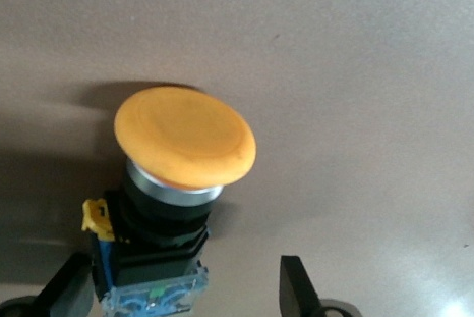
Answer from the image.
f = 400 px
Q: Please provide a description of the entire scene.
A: A push-button switch with a broad, round yellow-orange cap, a silver collar and a black body rests on a plain greyish-brown surface. Its base has a yellow tab and a translucent blue section. Two dark gripper fingers are partly visible along the bottom edge, and a bright reflection appears in the lower right corner.
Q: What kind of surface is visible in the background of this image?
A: The background is a plain, smooth, greyish-brown surface.
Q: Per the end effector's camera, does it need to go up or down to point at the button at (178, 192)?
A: up
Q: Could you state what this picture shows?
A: The picture shows a push-button switch with a mushroom-shaped yellow-orange cap on a plain surface, with the dark fingers of a gripper at the bottom edge.
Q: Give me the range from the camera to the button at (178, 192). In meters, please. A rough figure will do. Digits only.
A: 0.10
